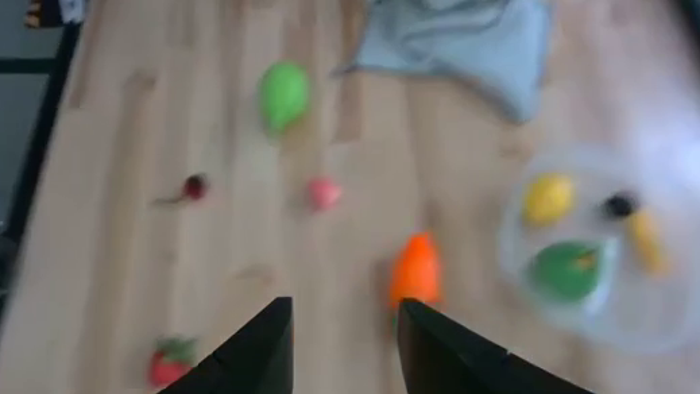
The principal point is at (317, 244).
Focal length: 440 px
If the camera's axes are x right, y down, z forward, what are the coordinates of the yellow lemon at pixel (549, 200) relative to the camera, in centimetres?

(20.4, -3.7, 37.9)

